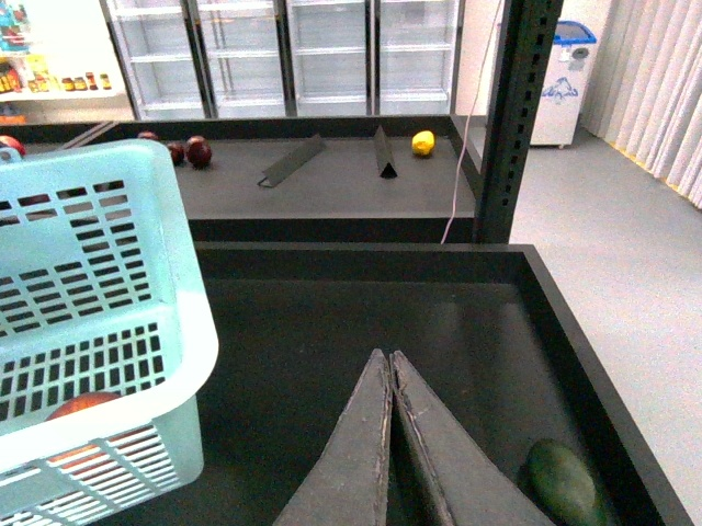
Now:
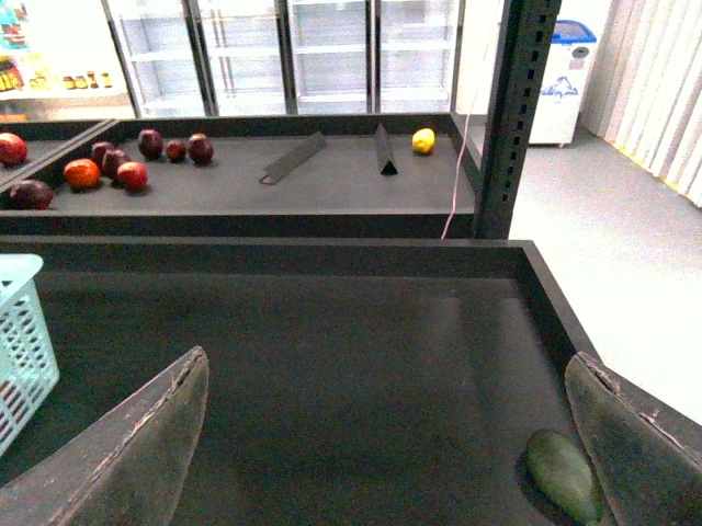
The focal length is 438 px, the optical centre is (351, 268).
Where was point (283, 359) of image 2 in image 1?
[282, 367]
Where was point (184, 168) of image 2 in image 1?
[182, 171]
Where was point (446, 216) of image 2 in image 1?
[446, 220]
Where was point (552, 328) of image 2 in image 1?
[553, 334]
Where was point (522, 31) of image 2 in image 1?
[523, 34]
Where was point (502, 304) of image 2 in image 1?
[503, 309]
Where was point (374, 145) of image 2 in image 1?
[374, 147]
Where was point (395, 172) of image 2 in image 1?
[394, 175]
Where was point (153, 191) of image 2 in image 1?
hidden
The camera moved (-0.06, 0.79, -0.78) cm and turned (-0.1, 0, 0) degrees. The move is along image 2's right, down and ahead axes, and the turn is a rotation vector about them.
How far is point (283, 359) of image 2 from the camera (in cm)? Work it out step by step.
In image 1: (282, 367)
Lens distortion: small
With the camera's turn undone = (282, 367) rotated by (0.1, 0, 0) degrees = (282, 366)
Shift in y = 366 - 359 = 7 px, too small to triangulate
Estimated depth ~ 65.1 cm
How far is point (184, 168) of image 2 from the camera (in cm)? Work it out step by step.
In image 1: (182, 171)
Lens distortion: small
With the camera's turn undone = (182, 171) rotated by (0.1, 0, 0) degrees = (182, 170)
Shift in x = 182 - 184 = -2 px, too small to triangulate
Estimated depth ~ 131.7 cm
